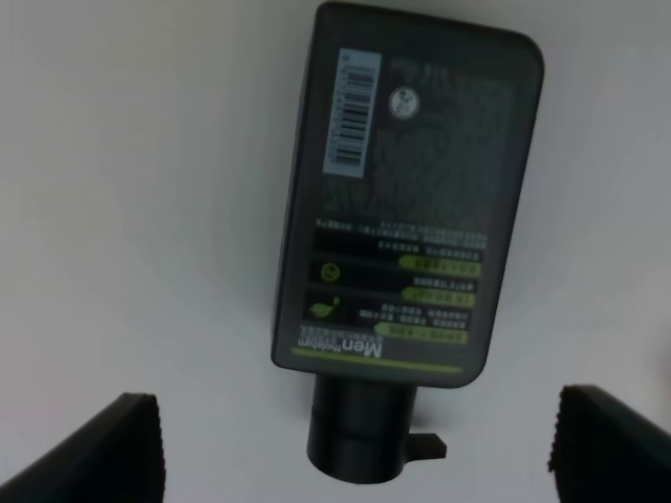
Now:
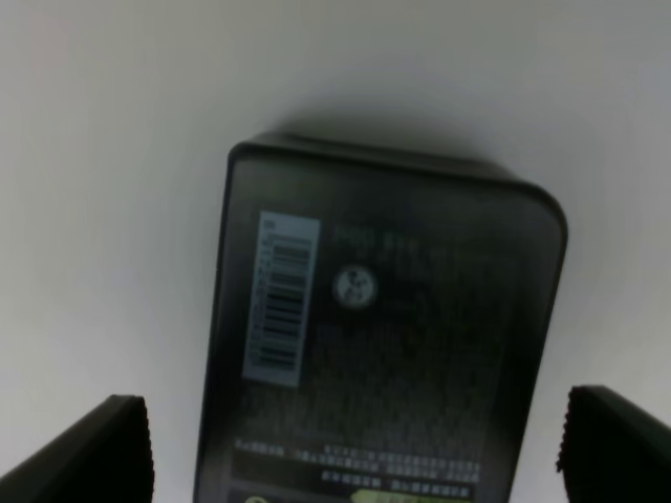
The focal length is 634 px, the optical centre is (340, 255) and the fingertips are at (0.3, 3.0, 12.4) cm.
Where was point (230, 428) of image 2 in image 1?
[312, 210]
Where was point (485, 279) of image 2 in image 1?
[492, 98]
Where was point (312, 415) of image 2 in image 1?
[372, 199]
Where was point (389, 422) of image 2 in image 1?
[425, 204]
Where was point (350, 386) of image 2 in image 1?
[399, 177]
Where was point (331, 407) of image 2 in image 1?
[386, 193]
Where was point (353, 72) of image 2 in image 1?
out of view
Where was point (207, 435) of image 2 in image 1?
[293, 218]
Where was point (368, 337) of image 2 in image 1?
[412, 141]
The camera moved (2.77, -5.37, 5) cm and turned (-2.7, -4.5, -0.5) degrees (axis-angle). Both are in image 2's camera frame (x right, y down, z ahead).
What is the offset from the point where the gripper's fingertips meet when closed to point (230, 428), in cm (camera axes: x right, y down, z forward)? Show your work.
Same point in image 1: (312, 210)
Lens distortion: small
With the camera's turn undone = (312, 210) rotated by (2.7, 4.5, 0.5) degrees = (362, 180)
Parallax in y = 180 - 428 = -248 px
Pixels from centre = 180 - 255 = -75 px
Depth = (focal length * move down - pixels from centre * move ahead) / parallax = (634 * (-5.37) - (-75) * 5) / (-248) = (-3404.58 - (-375)) / (-248) = -3029.58 / (-248) = 12.2 cm
Right of the camera = (x - centre x) * depth / focal length = (230 - 340) * 12.2 / 634 = -2.1 cm
Down from the camera = (y - centre y) * depth / focal length = (428 - 255) * 12.2 / 634 = 3.3 cm
From the fingertips = (right, down, depth) - fingertips = (-2.1, 3.3, 12.2) - (0.3, 3.0, 12.4) = (-2.4, 0.3, -0.2) cm
Between the fingers? maybe
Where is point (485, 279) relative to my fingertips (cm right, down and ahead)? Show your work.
Same point in image 1: (492, 98)
Lens distortion: small
With the camera's turn undone = (492, 98) rotated by (2.7, 4.5, 0.5) degrees = (550, 64)
Parallax in y = 64 - 279 = -215 px
Pixels from centre = 64 - 255 = -191 px
Depth = (focal length * move down - pixels from centre * move ahead) / parallax = (634 * (-5.37) - (-191) * 5) / (-215) = (-3404.58 - (-955)) / (-215) = -2449.58 / (-215) = 11.4 cm
Right of the camera = (x - centre x) * depth / focal length = (485 - 340) * 11.4 / 634 = 2.6 cm
Down from the camera = (y - centre y) * depth / focal length = (279 - 255) * 11.4 / 634 = 0.4 cm
From the fingertips = (right, down, depth) - fingertips = (2.6, 0.4, 11.4) - (0.3, 3.0, 12.4) = (2.3, -2.6, -1.0) cm
Between the fingers? no
